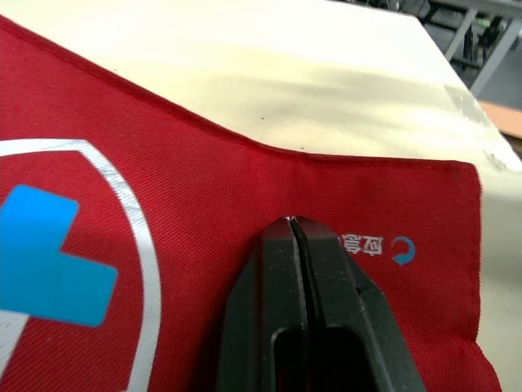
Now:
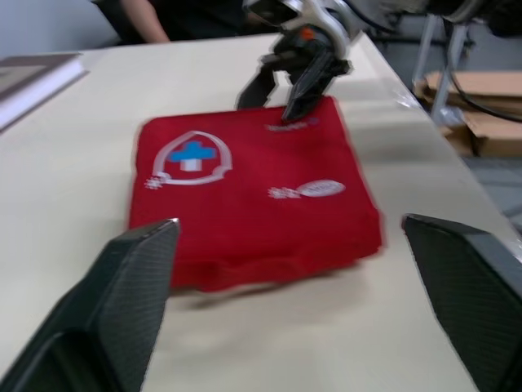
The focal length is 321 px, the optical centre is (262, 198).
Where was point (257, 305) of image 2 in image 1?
out of view
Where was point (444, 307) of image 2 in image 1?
on the gripper
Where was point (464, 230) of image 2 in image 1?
on the gripper
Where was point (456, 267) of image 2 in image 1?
on the gripper
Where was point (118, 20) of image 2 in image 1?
out of view
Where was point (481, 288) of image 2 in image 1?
on the gripper
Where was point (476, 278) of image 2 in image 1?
on the gripper
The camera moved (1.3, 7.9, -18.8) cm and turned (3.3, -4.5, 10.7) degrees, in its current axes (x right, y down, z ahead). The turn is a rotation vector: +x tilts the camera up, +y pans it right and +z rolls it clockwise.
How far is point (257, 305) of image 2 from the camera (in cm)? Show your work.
In image 1: out of view, so can't triangulate
Depth by eye ≈ 21.2 cm
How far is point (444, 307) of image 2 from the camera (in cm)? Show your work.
In image 1: it moves with the camera, so can't triangulate
Depth by eye ≈ 8.1 cm
